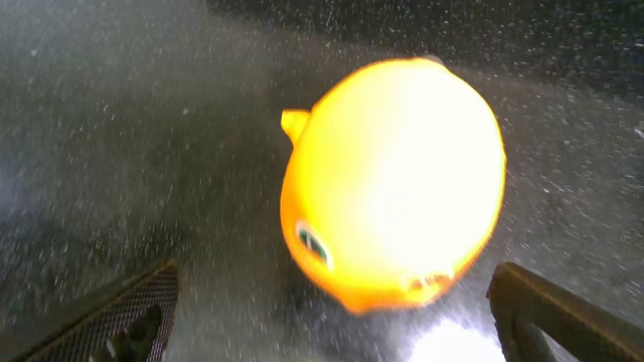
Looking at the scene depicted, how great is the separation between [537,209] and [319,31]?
0.186 metres

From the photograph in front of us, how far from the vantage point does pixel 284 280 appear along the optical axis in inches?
7.91

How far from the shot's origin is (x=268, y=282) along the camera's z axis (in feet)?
0.662

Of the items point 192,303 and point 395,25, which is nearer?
point 192,303

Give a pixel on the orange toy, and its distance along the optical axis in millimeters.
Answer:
(396, 181), 94 millimeters

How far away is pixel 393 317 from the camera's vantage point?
191mm

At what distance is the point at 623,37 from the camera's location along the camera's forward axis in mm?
212

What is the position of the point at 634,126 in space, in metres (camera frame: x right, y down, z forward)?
(0.197, -0.034, 0.199)

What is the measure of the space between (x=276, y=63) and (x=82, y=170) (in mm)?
158

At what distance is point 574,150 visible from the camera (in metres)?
0.200

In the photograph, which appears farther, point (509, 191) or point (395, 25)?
point (395, 25)

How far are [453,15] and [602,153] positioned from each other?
0.130 metres

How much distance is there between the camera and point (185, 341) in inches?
7.83

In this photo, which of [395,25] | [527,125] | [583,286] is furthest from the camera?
[395,25]

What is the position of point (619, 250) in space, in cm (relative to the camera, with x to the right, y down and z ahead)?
(17.6, 4.0, 18.7)

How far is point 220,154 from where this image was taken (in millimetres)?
223

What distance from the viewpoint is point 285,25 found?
23.9 cm

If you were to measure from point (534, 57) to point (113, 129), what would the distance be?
0.297m
